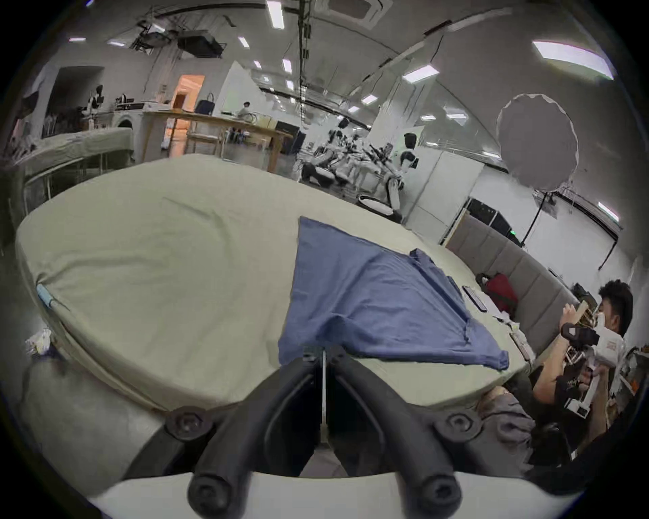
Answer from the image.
closer one (the spot at pixel (395, 371), the spot at pixel (277, 153)):
spot at pixel (395, 371)
closer one (the spot at pixel (435, 177), the spot at pixel (382, 315)):
spot at pixel (382, 315)
closer one (the spot at pixel (155, 257), the spot at pixel (352, 179)):
spot at pixel (155, 257)
dist the spot at pixel (395, 371) to the spot at pixel (353, 138) (metres):
5.35
